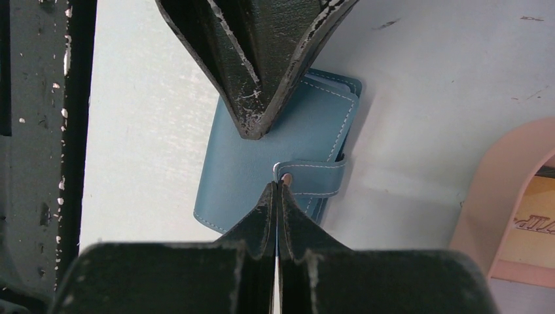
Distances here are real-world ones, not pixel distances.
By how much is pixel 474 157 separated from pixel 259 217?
0.14 meters

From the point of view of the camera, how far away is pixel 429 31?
0.15 metres

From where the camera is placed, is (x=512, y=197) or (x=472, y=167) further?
(x=472, y=167)

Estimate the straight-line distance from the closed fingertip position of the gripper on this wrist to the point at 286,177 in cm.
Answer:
0.8

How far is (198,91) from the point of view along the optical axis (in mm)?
174

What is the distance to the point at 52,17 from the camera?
17.1cm

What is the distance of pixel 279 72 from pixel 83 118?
0.505 ft

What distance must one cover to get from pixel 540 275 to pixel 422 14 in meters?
0.17

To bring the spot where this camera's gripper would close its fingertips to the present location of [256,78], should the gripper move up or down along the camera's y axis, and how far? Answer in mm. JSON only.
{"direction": "up", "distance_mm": 49}

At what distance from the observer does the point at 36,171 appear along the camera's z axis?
0.657ft

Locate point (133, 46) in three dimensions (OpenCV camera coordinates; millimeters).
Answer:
(-90, -68, 172)

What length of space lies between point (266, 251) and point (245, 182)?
98 millimetres

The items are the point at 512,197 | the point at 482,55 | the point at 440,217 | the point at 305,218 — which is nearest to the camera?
the point at 305,218

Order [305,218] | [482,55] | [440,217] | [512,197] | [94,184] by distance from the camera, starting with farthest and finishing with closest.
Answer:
[94,184] > [440,217] > [482,55] > [512,197] > [305,218]

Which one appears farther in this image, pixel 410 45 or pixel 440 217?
pixel 440 217

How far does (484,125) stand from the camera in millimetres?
159

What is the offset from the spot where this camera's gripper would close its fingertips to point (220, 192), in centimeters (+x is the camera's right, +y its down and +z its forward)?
(-3.4, 0.4, 1.9)

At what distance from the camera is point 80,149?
196 millimetres

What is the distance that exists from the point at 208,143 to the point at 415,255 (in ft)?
0.49

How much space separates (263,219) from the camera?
9.5 centimetres

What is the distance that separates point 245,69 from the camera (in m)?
0.12

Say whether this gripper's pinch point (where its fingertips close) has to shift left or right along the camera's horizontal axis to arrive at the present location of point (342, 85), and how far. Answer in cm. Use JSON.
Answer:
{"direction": "right", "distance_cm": 3.6}

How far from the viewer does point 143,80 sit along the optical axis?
6.95 inches

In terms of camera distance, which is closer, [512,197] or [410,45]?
[512,197]

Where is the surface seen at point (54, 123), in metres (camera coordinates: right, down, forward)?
(-0.153, -0.023, 0.189)

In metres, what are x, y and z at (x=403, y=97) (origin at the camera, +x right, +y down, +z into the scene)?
(0.070, -0.034, 0.160)

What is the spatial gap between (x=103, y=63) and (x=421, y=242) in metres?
0.23
